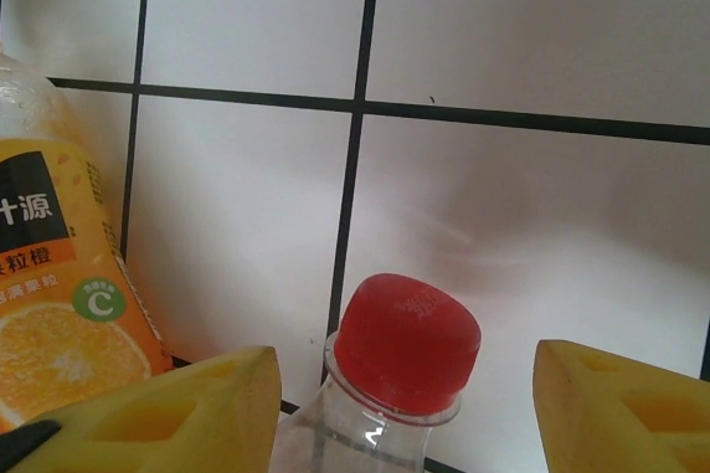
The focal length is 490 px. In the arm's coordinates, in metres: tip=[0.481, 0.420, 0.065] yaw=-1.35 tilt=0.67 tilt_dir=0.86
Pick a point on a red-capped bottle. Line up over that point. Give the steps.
Red-capped bottle: pixel (407, 335)
Going straight down, the gripper lands at: (413, 364)
Error right in the picture ≈ -0.002 m
Error up in the picture ≈ 0.006 m
Picture right, in the arm's axes = (cos(yaw), sin(yaw)) = (cos(-1.35), sin(-1.35)) = (0.219, -0.976)
Picture up, in the arm's axes = (-sin(yaw), cos(yaw)) = (0.976, 0.219)
Move = error right × picture right + error up × picture up = -0.002 × (0.219, -0.976) + 0.006 × (0.976, 0.219) = (0.005, 0.003) m
Goal = tip + move = (0.481, 0.420) + (0.005, 0.003) = (0.486, 0.423) m
Length of the move = √(0.005² + 0.003²) = 0.006 m
Already lined up (within 0.02 m)? 0.006 < 0.02, so yes
